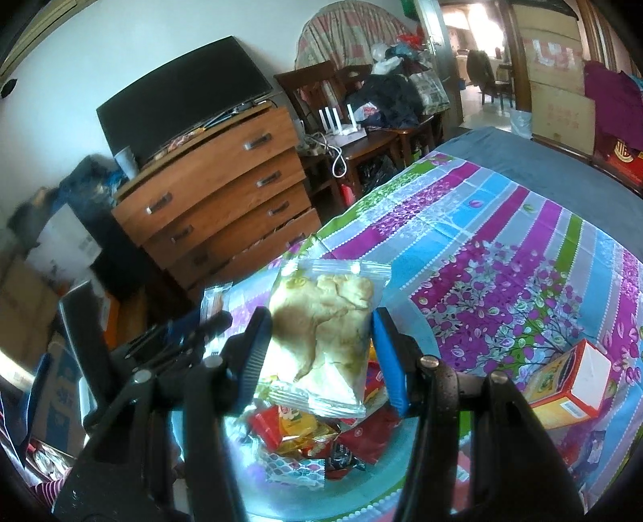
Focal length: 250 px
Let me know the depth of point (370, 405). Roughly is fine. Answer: approx. 225 mm
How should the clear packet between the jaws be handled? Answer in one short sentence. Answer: Grip it gently so the contents aren't crushed and the plastic doesn't tear.
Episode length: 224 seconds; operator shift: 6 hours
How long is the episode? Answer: 224 seconds
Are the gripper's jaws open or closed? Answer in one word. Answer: Open
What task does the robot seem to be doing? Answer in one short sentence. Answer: It seems to be picking up or placing a snack packet at the bowl on the table.
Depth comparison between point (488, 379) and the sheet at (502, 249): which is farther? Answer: the sheet at (502, 249)
